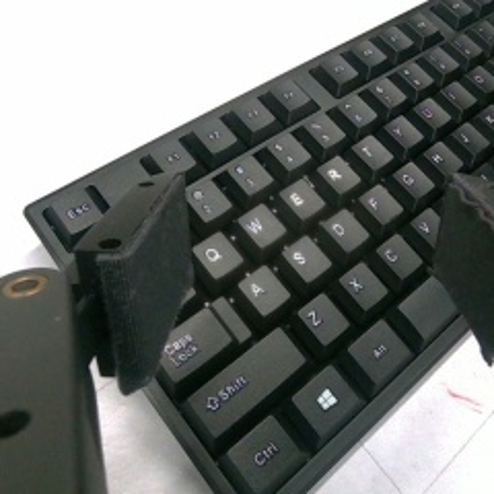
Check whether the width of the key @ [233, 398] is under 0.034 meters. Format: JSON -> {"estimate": true}
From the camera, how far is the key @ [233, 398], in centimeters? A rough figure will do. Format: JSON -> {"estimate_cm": 13}
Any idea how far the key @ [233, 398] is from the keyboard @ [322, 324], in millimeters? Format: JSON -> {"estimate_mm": 36}
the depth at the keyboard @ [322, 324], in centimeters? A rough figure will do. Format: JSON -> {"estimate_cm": 14}
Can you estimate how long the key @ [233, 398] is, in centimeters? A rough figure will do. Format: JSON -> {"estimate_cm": 4}
